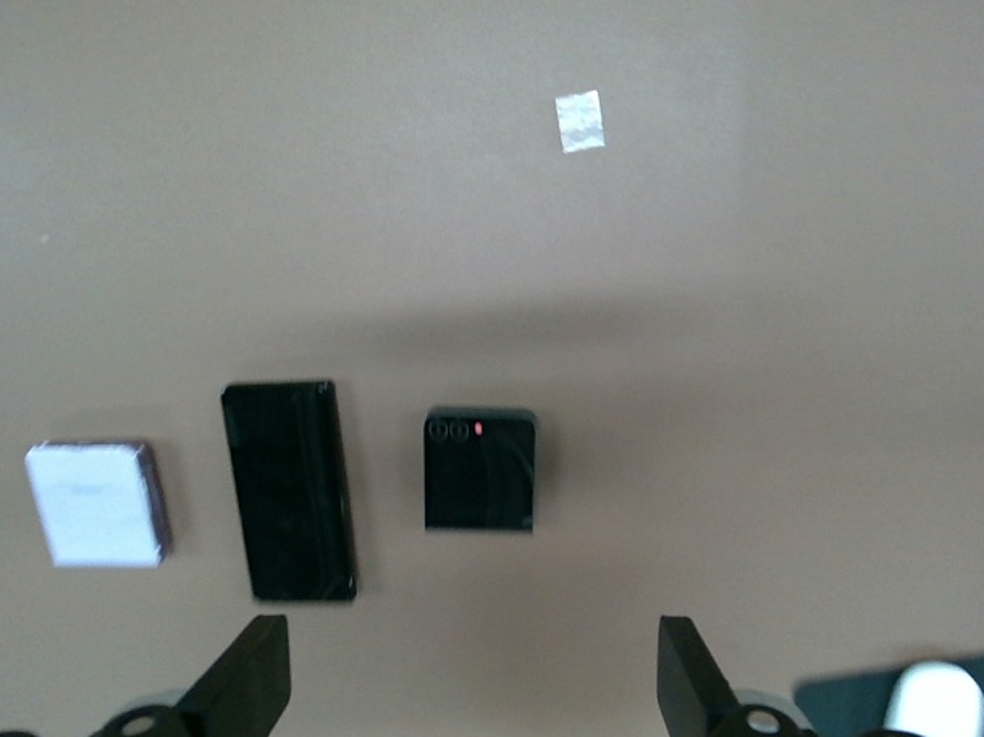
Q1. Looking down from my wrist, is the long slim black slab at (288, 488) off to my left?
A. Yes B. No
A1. A.

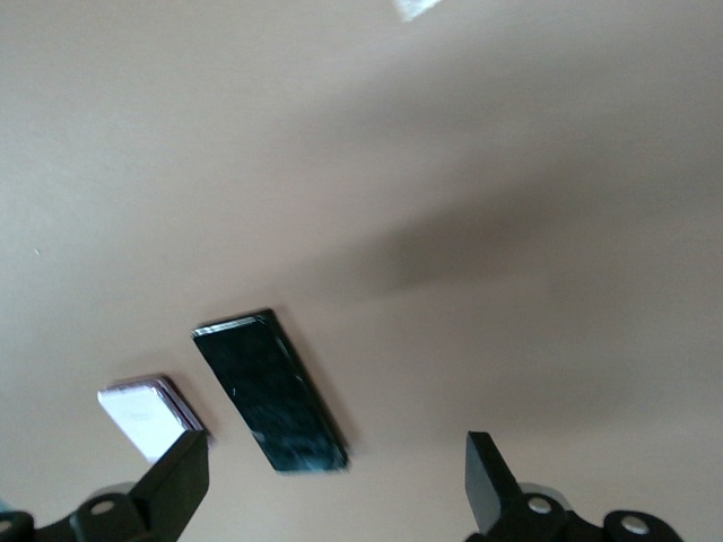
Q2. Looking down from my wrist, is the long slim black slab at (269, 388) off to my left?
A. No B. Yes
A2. B.

